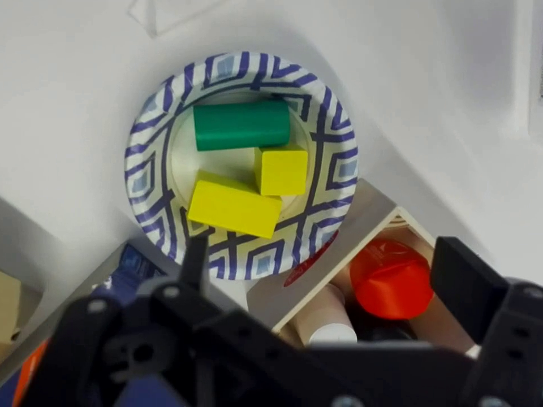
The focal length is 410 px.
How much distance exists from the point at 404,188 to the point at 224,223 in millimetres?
150

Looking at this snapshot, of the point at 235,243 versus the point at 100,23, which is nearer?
the point at 100,23

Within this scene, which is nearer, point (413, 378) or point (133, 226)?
point (413, 378)

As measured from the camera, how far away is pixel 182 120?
0.865ft

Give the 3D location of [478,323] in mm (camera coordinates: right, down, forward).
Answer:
(64, 37, 134)

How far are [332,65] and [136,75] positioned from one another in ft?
0.438

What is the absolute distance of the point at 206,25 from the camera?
0.265 metres

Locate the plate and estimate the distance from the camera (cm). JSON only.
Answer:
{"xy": [142, 175], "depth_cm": 24.3}

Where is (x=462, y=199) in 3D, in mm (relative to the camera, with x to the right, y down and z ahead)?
(156, -3, 353)

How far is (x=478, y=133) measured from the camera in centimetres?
33.4

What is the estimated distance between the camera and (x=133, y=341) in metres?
0.109

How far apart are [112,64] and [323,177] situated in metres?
0.160

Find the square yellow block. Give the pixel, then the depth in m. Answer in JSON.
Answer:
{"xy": [283, 172], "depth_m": 0.278}

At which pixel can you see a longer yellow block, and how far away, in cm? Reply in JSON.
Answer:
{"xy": [235, 207], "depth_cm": 28.3}

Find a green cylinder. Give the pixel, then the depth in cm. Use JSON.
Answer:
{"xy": [242, 125], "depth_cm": 26.2}

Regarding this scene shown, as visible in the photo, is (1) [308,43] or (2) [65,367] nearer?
(2) [65,367]

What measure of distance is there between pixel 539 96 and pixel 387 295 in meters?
0.187

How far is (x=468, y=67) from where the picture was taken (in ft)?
1.026

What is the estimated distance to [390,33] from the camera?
11.50 inches

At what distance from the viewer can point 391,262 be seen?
309mm

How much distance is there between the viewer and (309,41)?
0.281 m
